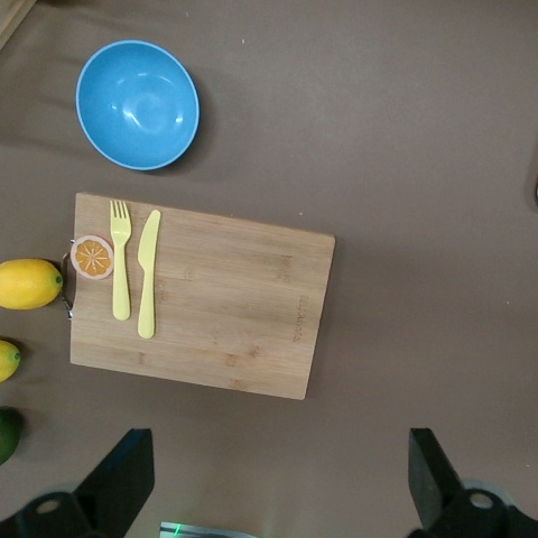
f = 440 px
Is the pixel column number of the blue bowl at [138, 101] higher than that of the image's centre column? no
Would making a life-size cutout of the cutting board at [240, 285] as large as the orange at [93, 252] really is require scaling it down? yes
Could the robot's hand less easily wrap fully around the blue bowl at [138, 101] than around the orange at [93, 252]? yes
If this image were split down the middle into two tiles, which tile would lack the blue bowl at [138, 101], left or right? right
